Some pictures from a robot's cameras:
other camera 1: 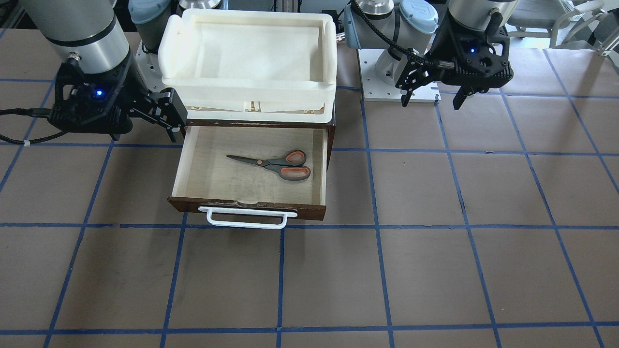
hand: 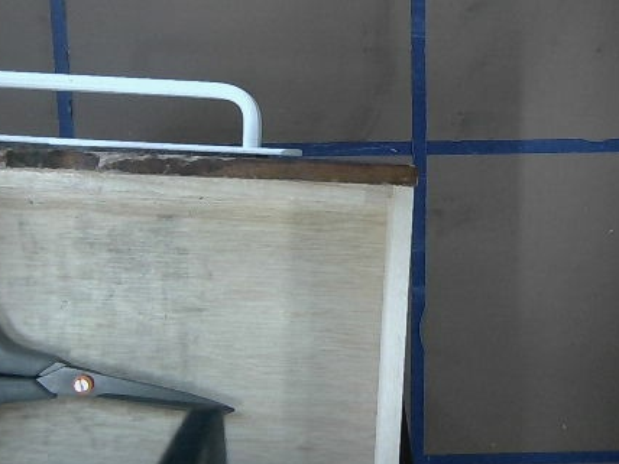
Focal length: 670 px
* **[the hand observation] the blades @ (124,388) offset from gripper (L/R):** 0.145 m left
